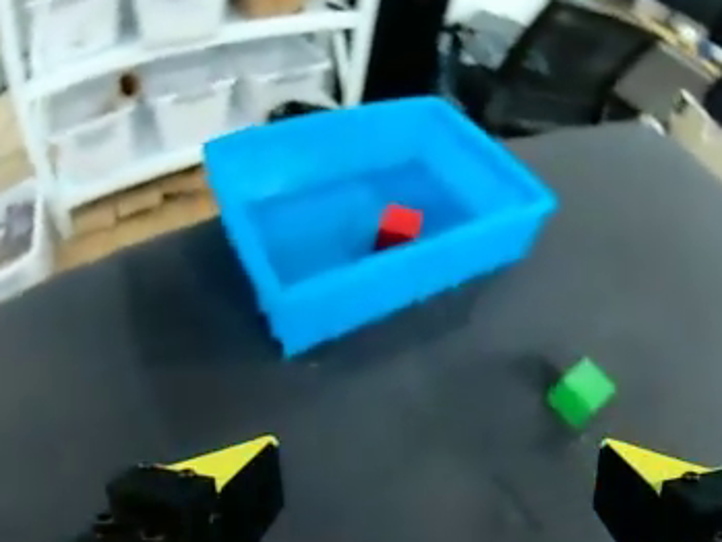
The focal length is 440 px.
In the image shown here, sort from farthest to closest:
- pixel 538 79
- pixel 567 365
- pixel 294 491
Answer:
pixel 538 79, pixel 567 365, pixel 294 491

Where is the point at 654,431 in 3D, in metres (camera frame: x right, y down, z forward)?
(0.216, 0.122, 0.257)

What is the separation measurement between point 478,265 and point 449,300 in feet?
0.12

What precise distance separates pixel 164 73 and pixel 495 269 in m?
1.35

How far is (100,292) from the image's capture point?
0.30 metres

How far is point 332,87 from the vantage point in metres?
1.59

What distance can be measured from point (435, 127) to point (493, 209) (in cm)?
10.3

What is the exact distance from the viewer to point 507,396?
0.27 metres

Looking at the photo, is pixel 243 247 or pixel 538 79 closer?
pixel 243 247

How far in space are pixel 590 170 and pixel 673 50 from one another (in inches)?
84.44

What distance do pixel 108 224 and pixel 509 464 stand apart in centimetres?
147.8

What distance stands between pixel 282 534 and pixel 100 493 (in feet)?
0.38

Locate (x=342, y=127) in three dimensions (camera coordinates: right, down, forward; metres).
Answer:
(-0.019, -0.124, 0.365)

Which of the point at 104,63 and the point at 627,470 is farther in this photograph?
the point at 104,63

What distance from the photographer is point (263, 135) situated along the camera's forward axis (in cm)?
33.1

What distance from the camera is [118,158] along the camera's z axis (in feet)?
4.02

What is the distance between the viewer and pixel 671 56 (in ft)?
6.36

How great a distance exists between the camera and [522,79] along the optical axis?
111.9 cm

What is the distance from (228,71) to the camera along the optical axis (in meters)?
1.30

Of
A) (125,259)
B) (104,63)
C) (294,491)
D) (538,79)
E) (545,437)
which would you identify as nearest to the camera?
(294,491)

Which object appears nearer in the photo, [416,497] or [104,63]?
[416,497]

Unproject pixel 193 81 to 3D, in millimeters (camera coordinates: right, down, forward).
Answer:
(-569, -610, 1264)

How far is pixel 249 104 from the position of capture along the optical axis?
1.37 meters
